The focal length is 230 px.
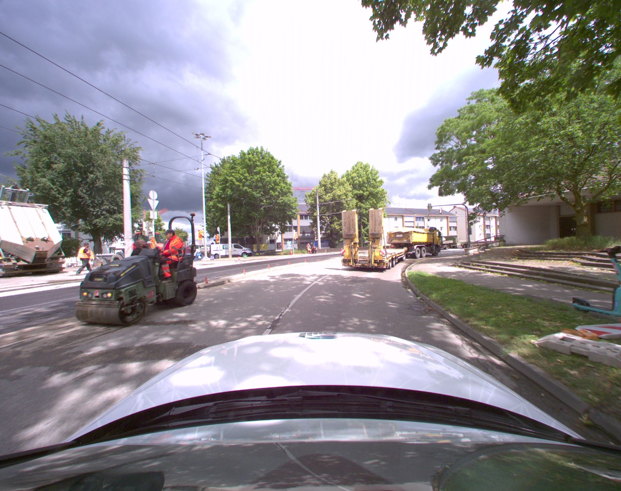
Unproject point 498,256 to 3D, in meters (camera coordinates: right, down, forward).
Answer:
(10.81, 0.70, 13.66)

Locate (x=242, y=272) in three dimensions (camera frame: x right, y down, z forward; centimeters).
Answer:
(-413, 161, 1329)

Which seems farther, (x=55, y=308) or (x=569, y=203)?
(x=569, y=203)

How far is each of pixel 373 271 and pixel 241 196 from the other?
24.6m

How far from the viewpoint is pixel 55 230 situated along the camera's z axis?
14.2 meters

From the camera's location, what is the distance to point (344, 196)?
4015 centimetres

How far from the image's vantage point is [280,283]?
30.2 feet

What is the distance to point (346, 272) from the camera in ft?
41.2

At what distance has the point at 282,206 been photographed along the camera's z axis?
28.7 m

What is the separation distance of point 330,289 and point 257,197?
93.3 feet

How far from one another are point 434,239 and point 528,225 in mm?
8057

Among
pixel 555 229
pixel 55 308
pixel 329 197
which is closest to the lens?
pixel 55 308

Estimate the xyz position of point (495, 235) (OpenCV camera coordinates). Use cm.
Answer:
(1641, -76, 2115)

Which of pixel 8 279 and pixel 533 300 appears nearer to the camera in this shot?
pixel 533 300

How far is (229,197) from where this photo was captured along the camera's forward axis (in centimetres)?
3160

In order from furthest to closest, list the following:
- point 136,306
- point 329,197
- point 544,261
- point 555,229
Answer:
point 329,197
point 555,229
point 544,261
point 136,306

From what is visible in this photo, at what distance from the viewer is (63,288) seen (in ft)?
29.5

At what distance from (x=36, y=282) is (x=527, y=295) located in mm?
17666

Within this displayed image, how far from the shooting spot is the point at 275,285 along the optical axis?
8897 millimetres

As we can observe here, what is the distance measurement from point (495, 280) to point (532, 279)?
122 centimetres

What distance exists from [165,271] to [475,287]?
8.25 metres

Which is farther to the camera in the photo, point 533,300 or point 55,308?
point 55,308

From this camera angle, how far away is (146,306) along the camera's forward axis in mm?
4944
